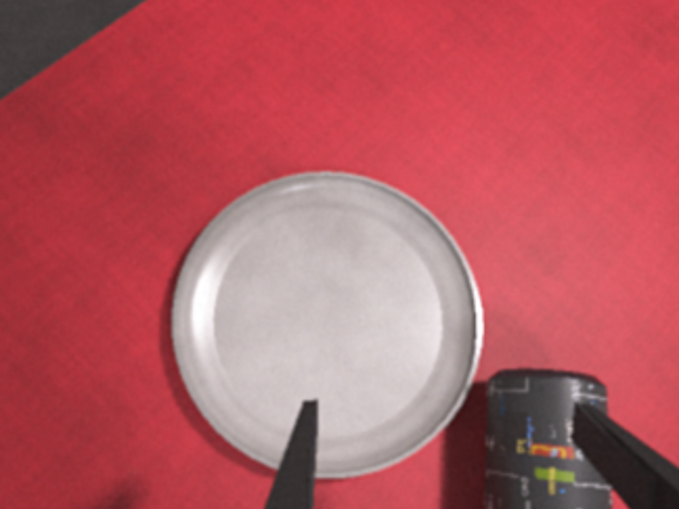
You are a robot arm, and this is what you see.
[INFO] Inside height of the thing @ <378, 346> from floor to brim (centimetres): 1.0 centimetres
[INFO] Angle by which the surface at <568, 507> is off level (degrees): 8 deg
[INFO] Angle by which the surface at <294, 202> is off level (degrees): 21 deg
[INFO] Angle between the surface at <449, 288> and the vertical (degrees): 68 deg
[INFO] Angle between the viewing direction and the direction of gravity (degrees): 19 deg
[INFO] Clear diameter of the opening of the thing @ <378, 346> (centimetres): 15.3 centimetres
